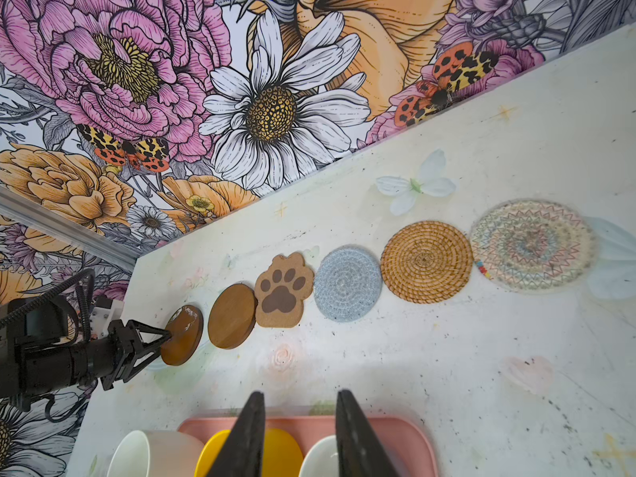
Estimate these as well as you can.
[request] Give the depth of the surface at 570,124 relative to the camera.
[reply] 351 mm
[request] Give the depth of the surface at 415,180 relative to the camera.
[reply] 418 mm
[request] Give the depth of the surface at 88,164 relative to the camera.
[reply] 529 mm
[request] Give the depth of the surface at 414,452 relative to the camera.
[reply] 261 mm
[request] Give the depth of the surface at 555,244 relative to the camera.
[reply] 295 mm
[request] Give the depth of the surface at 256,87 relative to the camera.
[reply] 430 mm
